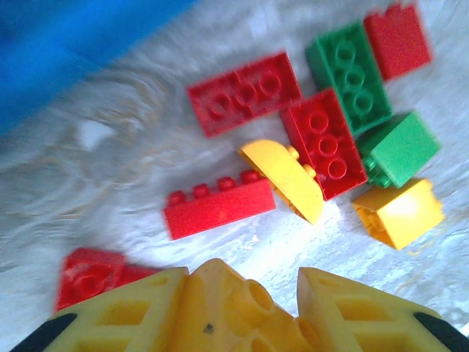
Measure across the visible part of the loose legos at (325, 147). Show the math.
Physical size ≈ 6.4 cm
Edges: (304, 100), (345, 191)
Size in pixels = √((345 - 304)² + (191 - 100)²) = 100 px
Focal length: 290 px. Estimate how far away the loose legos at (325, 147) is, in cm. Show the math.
Distance = focal length × physical size / size in pixels = 290 × 6.4 / 100 = 18.6 cm
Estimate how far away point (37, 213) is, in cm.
18.1
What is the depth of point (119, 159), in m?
0.185
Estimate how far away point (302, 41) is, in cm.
19.5
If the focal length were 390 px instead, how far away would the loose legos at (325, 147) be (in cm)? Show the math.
Distance = focal length × physical size / size in pixels = 390 × 6.4 / 100 = 25.0 cm
